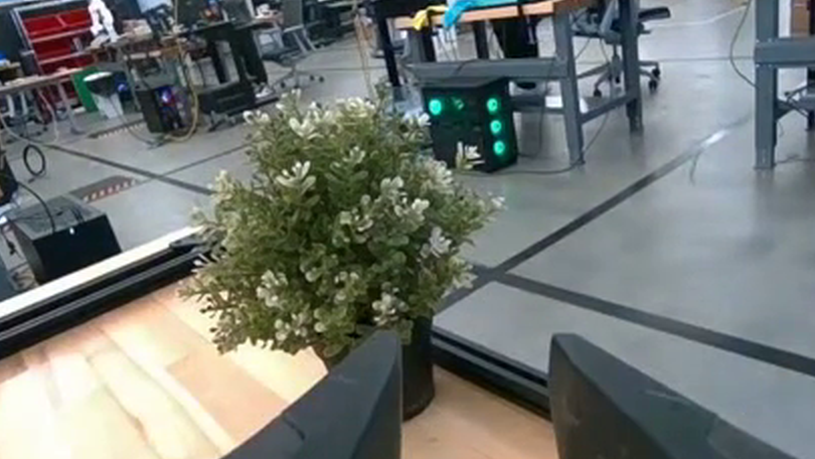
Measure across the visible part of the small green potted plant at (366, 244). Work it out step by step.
True size ~ 16.6 cm
Endpoints: (214, 188), (469, 282)
Size in the image = sqrt((469 - 214)**2 + (282 - 188)**2) = 272 px
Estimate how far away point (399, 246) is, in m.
0.361
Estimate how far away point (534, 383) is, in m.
0.430
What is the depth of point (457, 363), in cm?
48.0
